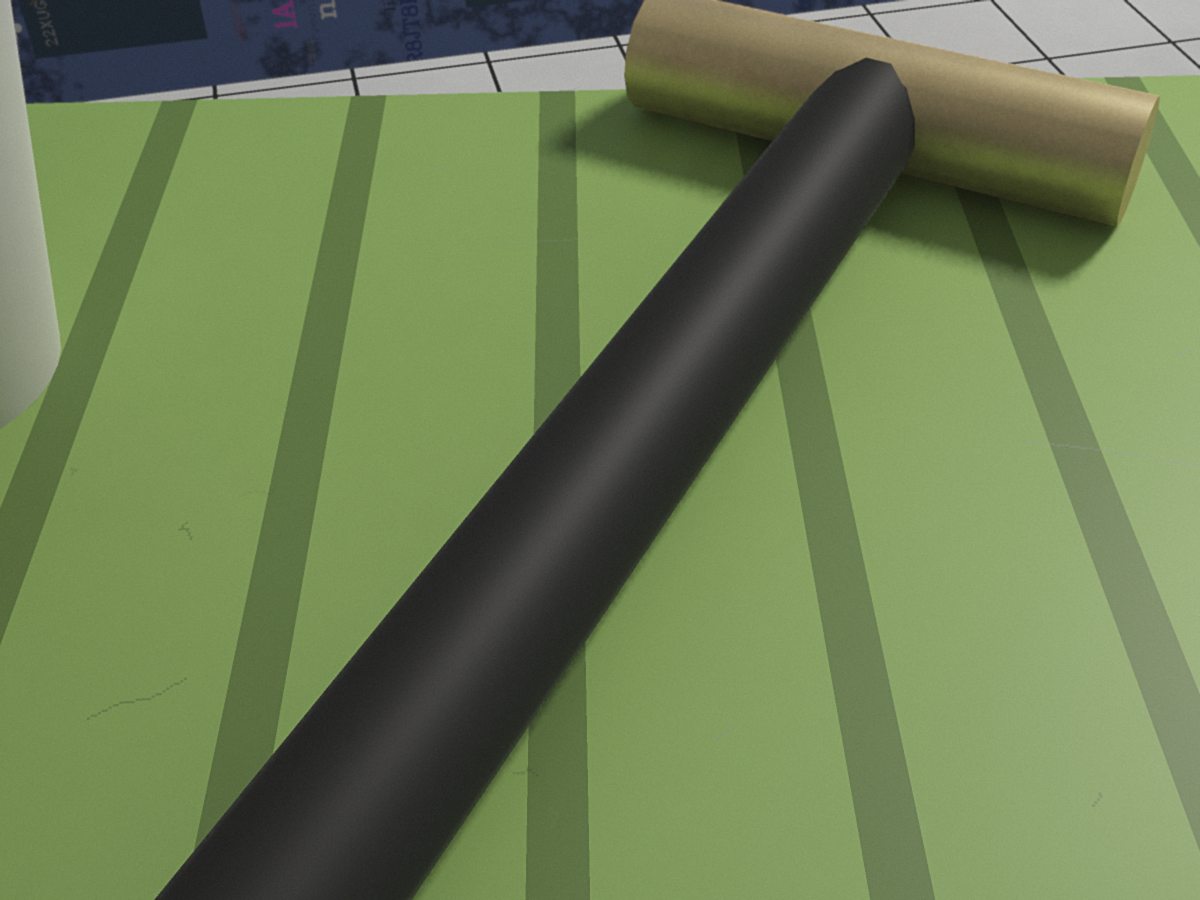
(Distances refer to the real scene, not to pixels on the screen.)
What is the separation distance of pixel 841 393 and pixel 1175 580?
0.066 meters

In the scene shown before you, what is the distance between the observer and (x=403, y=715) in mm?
180

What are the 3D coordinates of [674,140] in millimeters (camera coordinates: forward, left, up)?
(326, -17, 70)

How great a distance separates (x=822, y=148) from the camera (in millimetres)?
275

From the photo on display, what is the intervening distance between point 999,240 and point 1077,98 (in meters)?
0.031

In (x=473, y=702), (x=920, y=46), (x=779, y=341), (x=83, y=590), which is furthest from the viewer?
(x=920, y=46)

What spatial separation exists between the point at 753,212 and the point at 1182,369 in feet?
0.277

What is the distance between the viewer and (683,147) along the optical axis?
324mm

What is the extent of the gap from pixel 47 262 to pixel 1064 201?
197 millimetres

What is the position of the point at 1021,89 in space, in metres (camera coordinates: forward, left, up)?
(0.289, -0.085, 0.072)

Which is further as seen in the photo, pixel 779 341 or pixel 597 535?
pixel 779 341

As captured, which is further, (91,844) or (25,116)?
(25,116)

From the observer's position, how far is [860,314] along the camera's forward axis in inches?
10.96

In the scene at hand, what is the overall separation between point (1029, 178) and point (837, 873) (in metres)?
0.160

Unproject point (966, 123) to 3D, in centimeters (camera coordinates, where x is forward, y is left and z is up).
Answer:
(29.2, -7.4, 6.6)

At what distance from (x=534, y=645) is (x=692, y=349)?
0.204 ft

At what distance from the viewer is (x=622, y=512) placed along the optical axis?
21.1 centimetres

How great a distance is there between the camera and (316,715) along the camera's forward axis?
0.182 m

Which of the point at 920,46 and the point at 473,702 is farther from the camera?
the point at 920,46

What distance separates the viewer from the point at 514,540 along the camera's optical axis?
0.201 metres

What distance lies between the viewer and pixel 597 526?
8.16 inches

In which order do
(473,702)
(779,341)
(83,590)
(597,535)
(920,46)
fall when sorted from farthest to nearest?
(920,46), (779,341), (83,590), (597,535), (473,702)

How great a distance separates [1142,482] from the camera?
0.799ft
